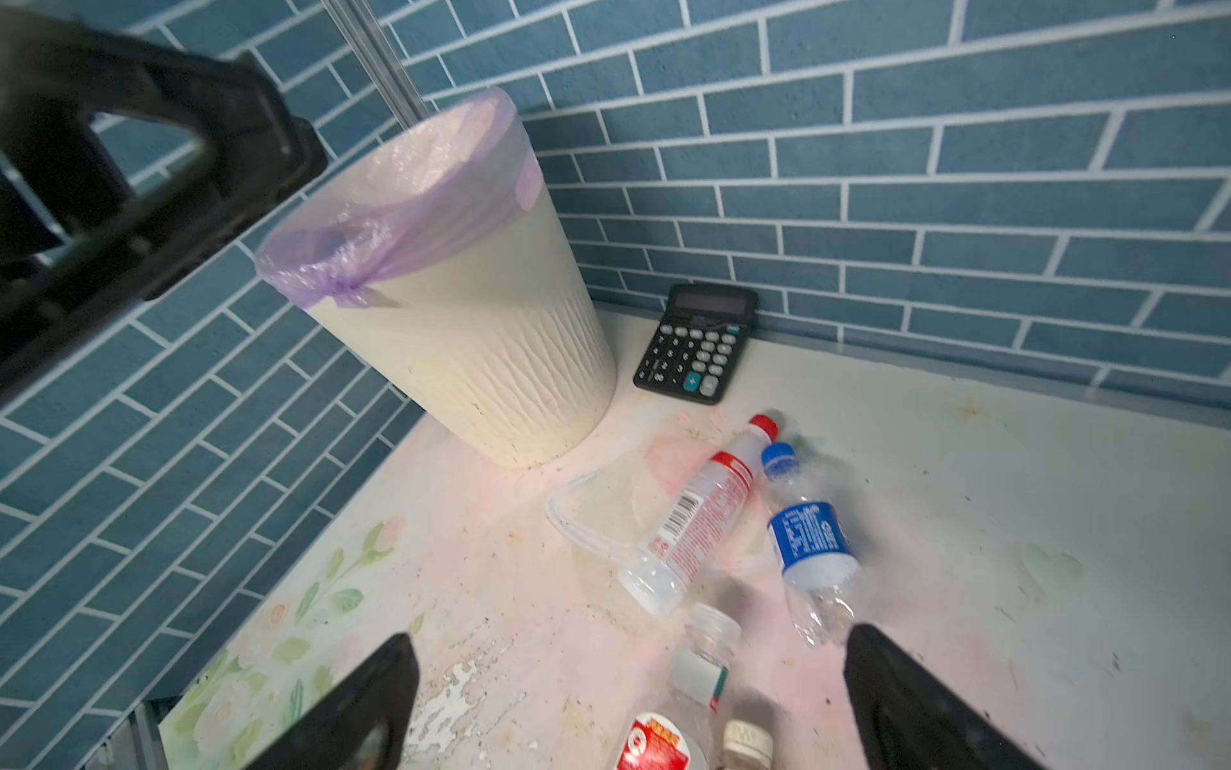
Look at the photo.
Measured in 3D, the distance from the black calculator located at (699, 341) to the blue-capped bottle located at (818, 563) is 29.0 cm.
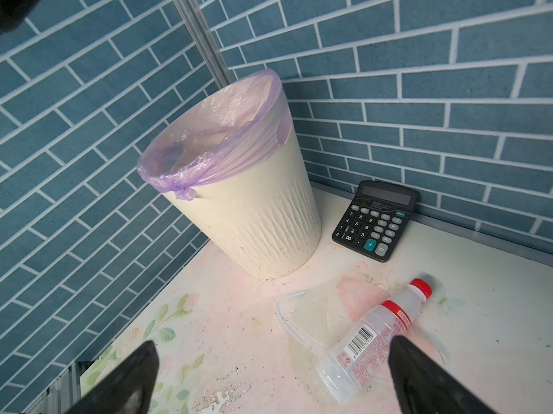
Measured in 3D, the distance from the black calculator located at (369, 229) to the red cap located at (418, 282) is 12.9 cm.
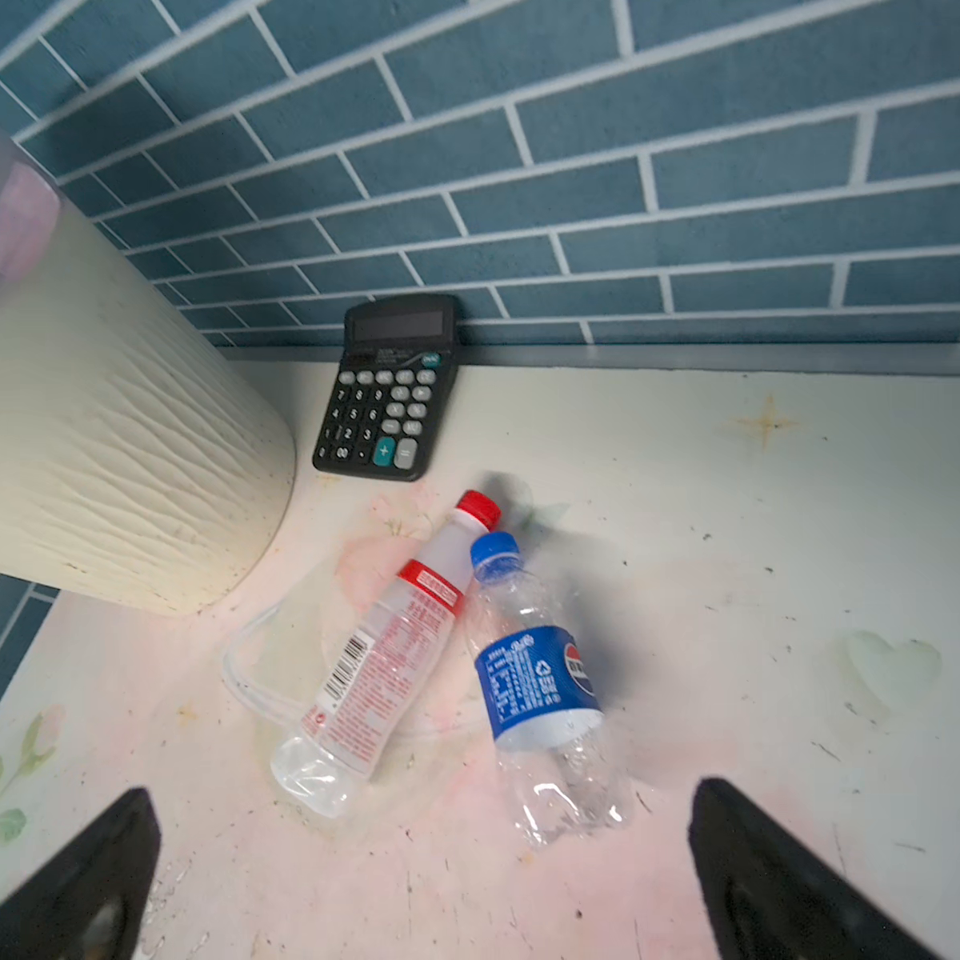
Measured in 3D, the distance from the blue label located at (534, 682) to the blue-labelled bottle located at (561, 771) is 3.9 cm.
